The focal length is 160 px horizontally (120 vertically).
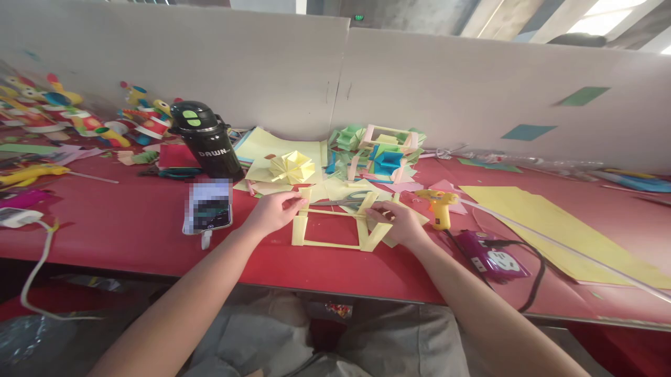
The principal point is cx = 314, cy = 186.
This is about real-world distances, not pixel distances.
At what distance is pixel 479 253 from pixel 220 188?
1.735 ft

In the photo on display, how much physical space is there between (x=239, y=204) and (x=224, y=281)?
20.3cm

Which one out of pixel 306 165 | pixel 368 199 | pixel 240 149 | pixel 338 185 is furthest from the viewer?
pixel 240 149

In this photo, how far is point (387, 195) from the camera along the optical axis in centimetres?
43.8

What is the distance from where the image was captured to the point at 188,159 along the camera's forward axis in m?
0.451

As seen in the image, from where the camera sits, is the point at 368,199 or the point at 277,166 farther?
the point at 277,166

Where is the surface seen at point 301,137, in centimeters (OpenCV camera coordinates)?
(-5.2, -25.3, 63.7)

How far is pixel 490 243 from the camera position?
29.9cm

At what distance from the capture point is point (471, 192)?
0.482m

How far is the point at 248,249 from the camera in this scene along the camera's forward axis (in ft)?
0.833

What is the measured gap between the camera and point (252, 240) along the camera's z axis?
10.11 inches

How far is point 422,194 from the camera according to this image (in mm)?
401

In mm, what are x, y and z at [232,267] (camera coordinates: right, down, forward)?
(-117, 154, 235)

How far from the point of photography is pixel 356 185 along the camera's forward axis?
1.493ft

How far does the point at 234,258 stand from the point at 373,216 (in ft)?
0.854

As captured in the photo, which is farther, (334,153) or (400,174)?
(334,153)

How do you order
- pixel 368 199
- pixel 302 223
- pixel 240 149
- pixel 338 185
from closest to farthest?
pixel 302 223 < pixel 368 199 < pixel 338 185 < pixel 240 149

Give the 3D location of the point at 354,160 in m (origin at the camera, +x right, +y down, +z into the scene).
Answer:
(0.112, -0.099, 0.463)

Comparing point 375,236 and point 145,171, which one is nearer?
point 375,236

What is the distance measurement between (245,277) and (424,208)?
41.8 cm

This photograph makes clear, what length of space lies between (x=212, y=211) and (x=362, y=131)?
512 mm

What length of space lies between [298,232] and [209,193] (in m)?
0.233

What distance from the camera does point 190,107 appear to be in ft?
0.984
